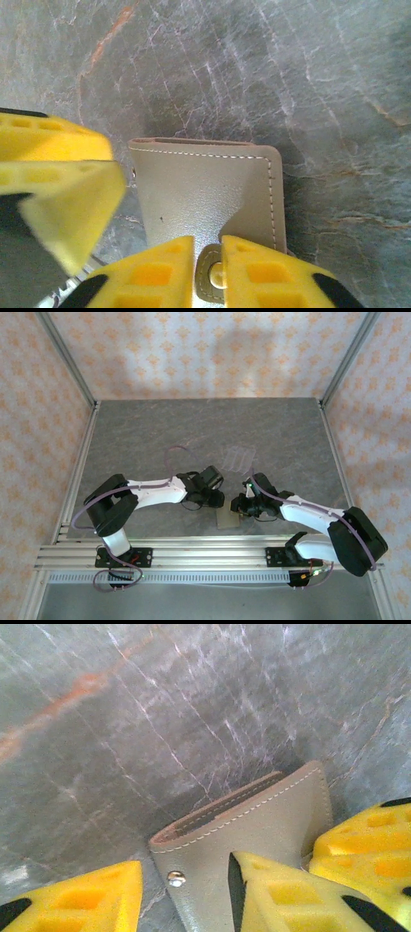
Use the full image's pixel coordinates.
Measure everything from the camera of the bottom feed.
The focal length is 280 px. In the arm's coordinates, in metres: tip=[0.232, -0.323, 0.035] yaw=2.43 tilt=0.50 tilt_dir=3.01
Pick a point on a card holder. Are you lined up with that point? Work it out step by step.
Card holder: pixel (262, 819)
Going straight down, the gripper lands at: (175, 853)
Gap right in the picture ≈ 0.038 m
Gap up in the picture ≈ 0.009 m
Picture right, in the arm's axes = (cos(yaw), sin(yaw)) = (cos(2.43), sin(2.43)) = (-0.757, 0.653)
Picture up, in the arm's axes = (-sin(yaw), cos(yaw)) = (-0.653, -0.757)
Move = gap right · picture right + gap up · picture up = 0.038 · (-0.757, 0.653) + 0.009 · (-0.653, -0.757) = (-0.035, 0.018) m
Goal = tip + move = (0.232, -0.323) + (-0.035, 0.018) = (0.197, -0.305) m
Distance to move = √((-0.035)² + 0.018²) = 0.039 m
Lined up (within 0.02 m)? 0.039 ≥ 0.02, so no
